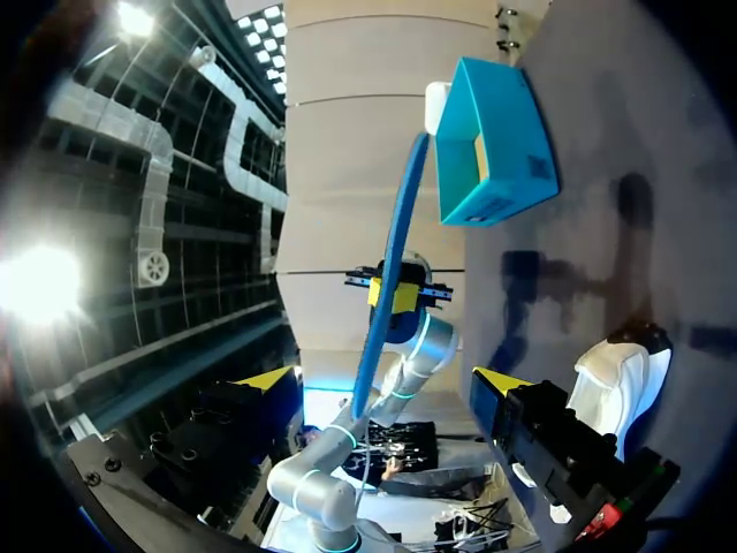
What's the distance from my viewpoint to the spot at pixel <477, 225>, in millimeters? 644 mm
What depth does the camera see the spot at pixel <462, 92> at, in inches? 16.3 in
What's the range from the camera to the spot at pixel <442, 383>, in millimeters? 2047 mm
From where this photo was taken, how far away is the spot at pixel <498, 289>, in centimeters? 60.3 cm
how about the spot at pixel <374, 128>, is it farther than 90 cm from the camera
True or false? True
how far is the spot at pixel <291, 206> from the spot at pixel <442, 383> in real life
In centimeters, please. 201.5 cm
